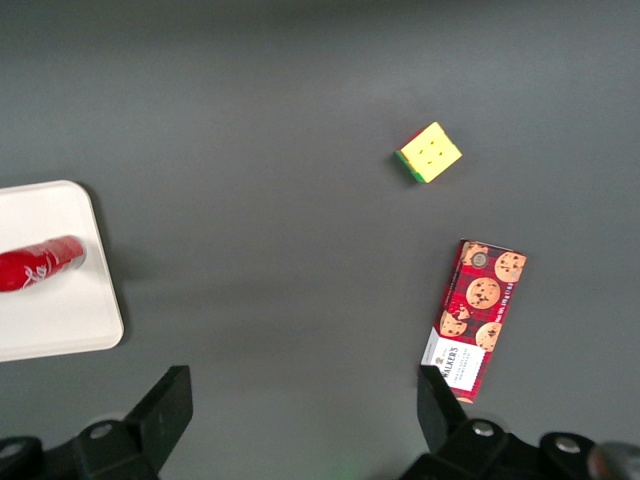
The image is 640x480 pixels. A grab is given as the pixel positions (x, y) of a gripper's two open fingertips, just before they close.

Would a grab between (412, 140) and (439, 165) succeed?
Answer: No

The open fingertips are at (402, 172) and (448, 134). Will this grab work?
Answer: Yes

